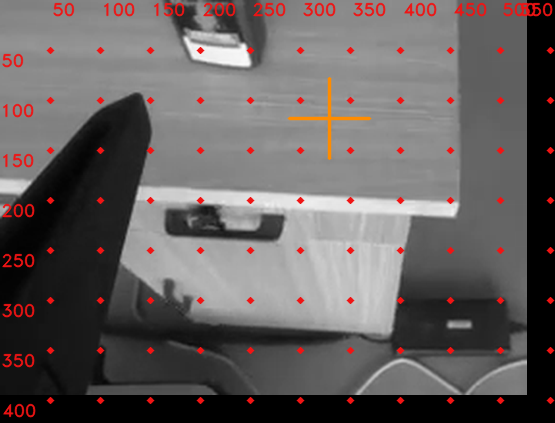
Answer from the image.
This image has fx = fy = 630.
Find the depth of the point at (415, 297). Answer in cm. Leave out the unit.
113

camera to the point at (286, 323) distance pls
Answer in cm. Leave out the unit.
102

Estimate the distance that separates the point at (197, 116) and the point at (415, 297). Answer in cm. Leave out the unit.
74

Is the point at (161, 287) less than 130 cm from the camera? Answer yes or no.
yes

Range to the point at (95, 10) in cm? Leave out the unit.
57

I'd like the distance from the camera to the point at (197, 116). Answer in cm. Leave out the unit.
51

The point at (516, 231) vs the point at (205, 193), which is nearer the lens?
point at (205, 193)

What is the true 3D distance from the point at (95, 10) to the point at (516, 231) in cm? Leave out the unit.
89

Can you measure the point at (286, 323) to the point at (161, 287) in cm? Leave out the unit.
24

